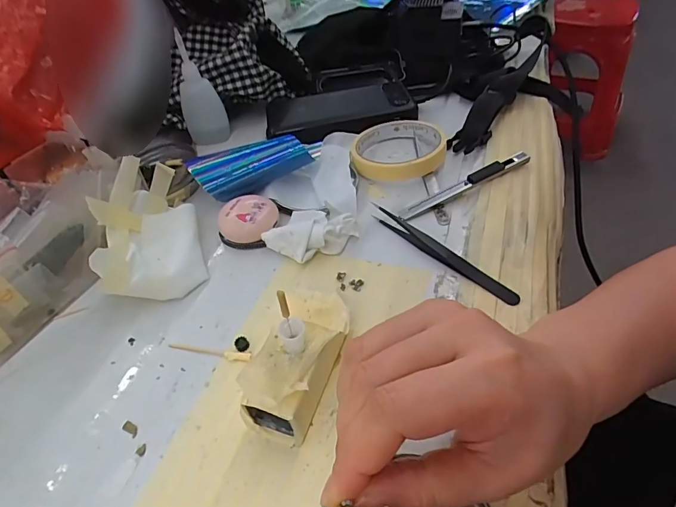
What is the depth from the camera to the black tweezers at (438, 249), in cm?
31.5
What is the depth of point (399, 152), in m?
0.39
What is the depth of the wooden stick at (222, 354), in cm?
27.5
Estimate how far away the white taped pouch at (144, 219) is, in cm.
32.4
